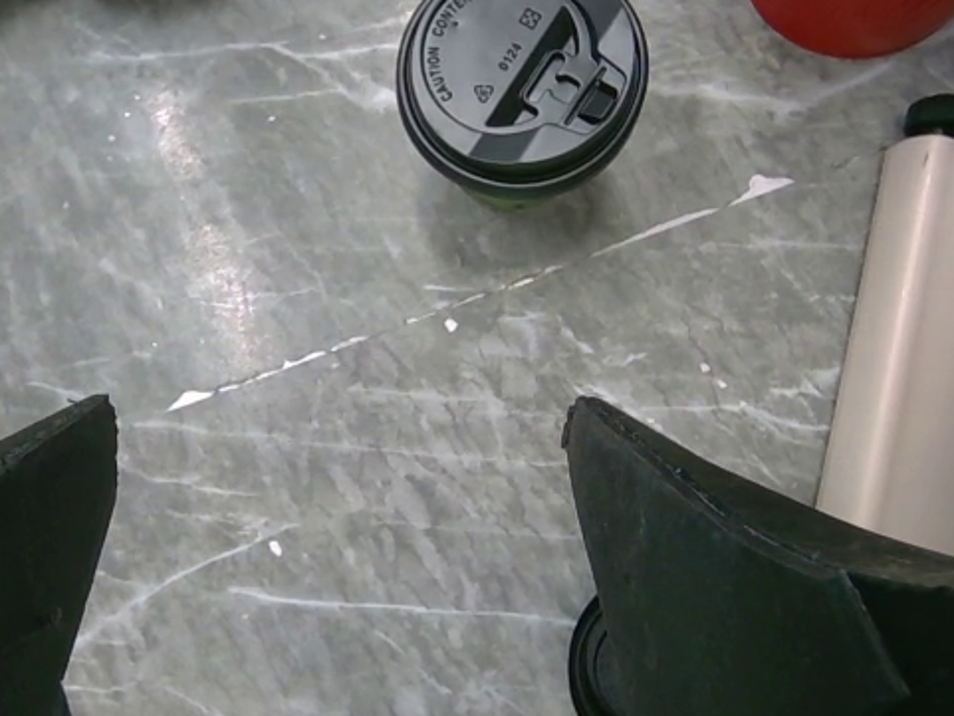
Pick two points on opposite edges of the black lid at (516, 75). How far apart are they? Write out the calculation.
Real size: about 8.7 cm
Endpoints: (399, 75), (647, 75)
Apparent size = 647 - 399 = 248 px
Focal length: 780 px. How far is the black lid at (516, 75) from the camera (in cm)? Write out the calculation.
Distance = focal length * real size / apparent size = 780 * 8.7 / 248 = 27.4 cm
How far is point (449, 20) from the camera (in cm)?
28.0
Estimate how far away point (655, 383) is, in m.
0.372
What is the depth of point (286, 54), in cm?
41.1
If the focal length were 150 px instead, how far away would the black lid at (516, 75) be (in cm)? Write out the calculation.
Distance = focal length * real size / apparent size = 150 * 8.7 / 248 = 5.3 cm
